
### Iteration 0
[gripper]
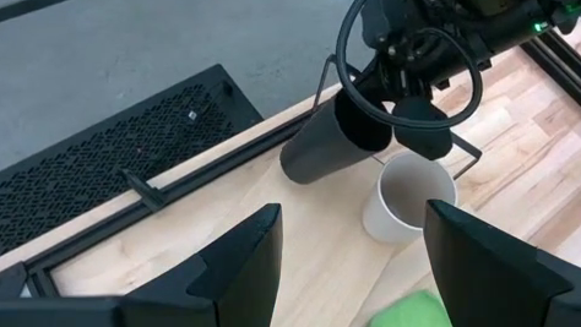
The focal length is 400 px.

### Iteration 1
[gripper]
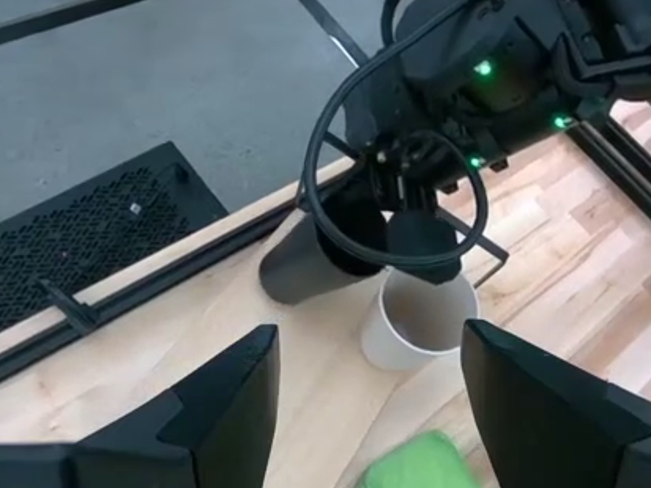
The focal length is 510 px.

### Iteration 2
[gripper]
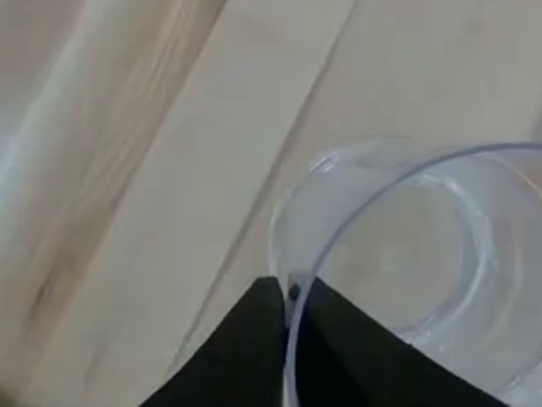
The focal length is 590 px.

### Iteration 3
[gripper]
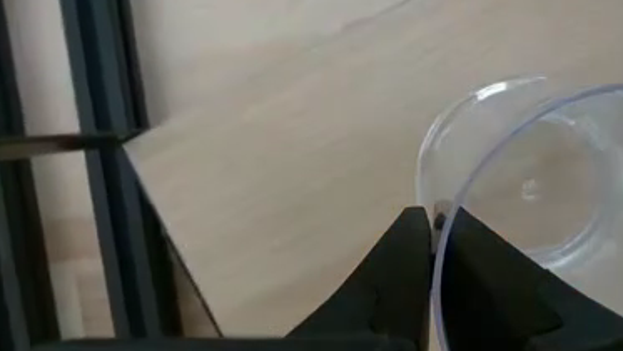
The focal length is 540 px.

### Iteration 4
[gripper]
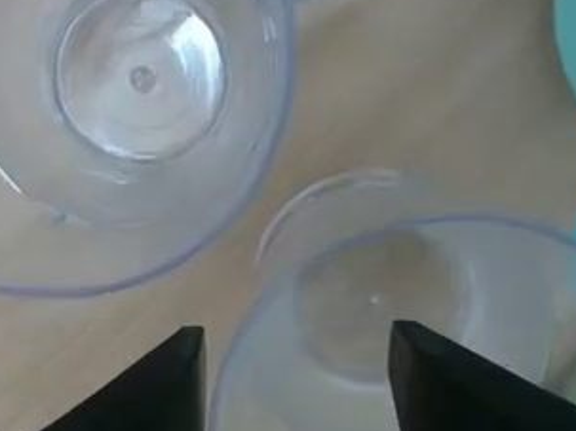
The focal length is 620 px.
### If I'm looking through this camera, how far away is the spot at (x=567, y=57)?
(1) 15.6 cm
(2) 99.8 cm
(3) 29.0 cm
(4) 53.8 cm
1

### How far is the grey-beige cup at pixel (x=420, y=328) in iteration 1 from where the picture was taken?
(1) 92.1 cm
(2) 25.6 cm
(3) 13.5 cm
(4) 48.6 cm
4

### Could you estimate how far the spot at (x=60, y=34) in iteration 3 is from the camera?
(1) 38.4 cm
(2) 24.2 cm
2

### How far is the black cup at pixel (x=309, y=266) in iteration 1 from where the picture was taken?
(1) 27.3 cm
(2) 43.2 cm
2

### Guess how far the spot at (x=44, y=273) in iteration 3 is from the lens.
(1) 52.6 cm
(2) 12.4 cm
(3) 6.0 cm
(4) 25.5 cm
4

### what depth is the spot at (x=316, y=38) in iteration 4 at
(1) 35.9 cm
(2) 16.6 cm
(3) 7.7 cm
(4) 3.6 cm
2

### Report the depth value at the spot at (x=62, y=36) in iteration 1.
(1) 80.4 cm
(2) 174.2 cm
2

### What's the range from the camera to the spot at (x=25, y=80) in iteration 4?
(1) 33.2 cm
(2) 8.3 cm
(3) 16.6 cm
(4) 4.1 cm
3

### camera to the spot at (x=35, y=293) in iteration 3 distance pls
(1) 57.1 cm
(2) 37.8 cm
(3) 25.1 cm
3

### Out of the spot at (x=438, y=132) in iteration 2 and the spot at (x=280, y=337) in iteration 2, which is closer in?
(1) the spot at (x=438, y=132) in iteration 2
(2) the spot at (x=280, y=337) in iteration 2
2

